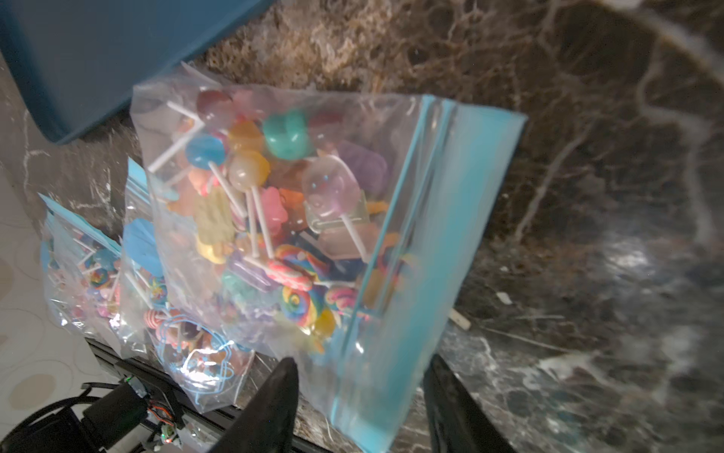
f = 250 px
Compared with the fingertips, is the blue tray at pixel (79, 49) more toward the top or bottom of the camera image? The blue tray at pixel (79, 49) is closer to the top edge than the fingertips.
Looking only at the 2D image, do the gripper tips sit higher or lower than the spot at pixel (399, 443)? In the 2D image, the gripper tips appear higher than the spot at pixel (399, 443).
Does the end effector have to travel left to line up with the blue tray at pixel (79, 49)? Yes.
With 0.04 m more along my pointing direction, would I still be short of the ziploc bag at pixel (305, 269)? No.
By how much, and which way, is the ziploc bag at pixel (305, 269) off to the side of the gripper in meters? Around 0.02 m left.
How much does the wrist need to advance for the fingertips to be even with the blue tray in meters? Close to 0.14 m.
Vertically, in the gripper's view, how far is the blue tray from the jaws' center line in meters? 0.11 m up.
